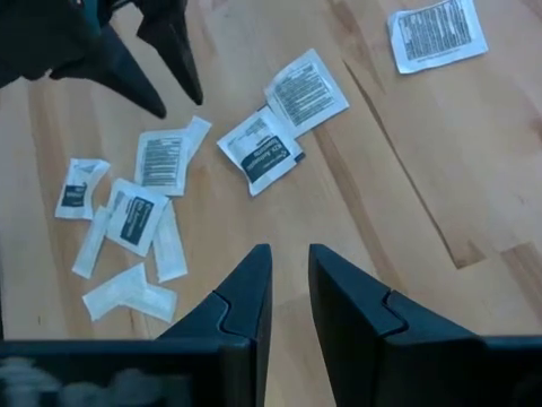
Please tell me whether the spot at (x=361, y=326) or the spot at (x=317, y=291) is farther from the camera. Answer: That's the spot at (x=317, y=291).
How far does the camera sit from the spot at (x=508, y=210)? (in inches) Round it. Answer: That's 9 inches.
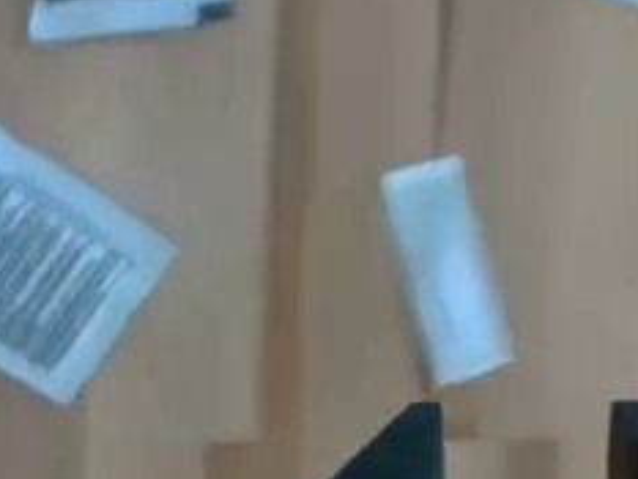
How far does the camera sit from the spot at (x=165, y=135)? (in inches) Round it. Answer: That's 9 inches.
